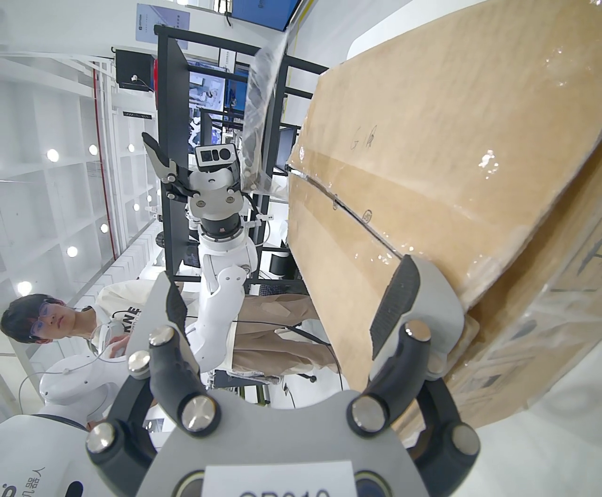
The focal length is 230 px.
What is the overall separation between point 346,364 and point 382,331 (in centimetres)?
10.8

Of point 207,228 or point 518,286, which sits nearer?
point 518,286

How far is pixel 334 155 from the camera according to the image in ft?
0.683

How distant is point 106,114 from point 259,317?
5481 millimetres

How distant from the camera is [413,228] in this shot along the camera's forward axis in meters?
0.109

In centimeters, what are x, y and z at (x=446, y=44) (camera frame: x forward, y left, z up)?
(9.5, -7.2, 9.8)

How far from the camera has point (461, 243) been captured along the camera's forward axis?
0.084 meters

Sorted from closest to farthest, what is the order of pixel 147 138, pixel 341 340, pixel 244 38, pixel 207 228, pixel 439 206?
pixel 439 206
pixel 341 340
pixel 147 138
pixel 207 228
pixel 244 38

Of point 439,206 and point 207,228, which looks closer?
point 439,206

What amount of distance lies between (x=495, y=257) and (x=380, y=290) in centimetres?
7.1

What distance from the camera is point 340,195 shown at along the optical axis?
19.3cm

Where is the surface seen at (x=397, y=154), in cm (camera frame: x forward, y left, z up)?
(12.6, -6.0, 5.5)

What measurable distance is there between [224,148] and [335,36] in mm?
2194

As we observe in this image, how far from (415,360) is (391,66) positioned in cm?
16.8

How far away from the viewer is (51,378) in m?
0.415

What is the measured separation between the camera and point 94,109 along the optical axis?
13.620 ft

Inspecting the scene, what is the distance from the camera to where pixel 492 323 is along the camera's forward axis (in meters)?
0.083

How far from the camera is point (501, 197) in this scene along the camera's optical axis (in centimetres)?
7.0

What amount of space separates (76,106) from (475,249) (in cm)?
618.1

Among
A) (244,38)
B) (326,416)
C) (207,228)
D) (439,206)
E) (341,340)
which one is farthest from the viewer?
(244,38)

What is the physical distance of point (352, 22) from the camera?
58.69 inches

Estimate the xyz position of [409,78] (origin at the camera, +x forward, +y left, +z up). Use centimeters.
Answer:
(11.9, -6.6, 9.7)
